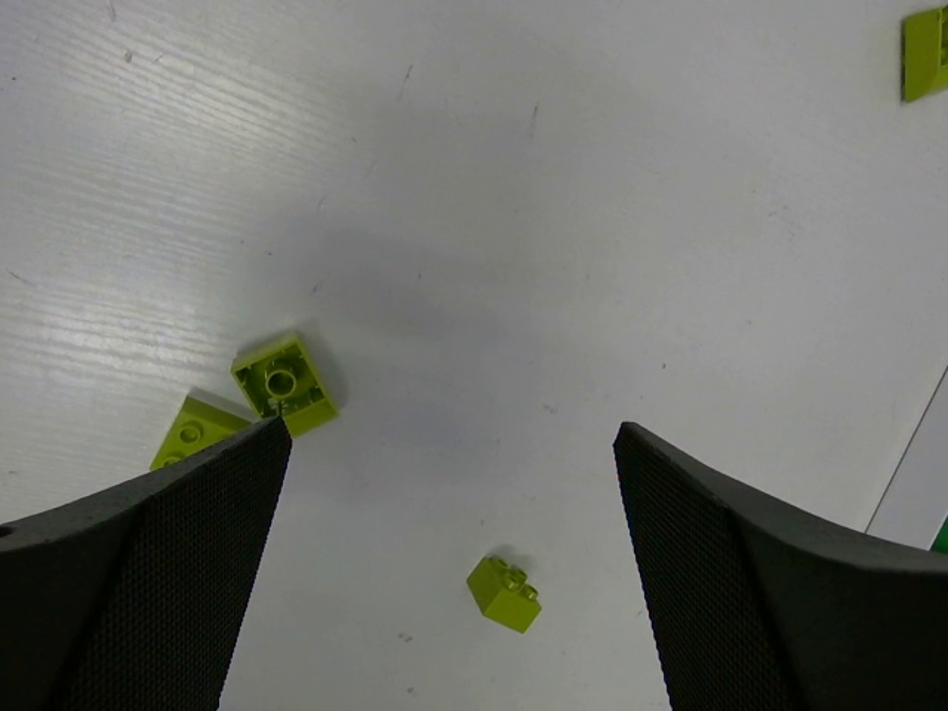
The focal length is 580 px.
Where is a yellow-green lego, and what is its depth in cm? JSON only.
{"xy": [507, 593], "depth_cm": 31.7}
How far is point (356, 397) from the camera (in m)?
0.291
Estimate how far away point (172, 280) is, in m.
0.251
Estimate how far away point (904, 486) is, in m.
0.431
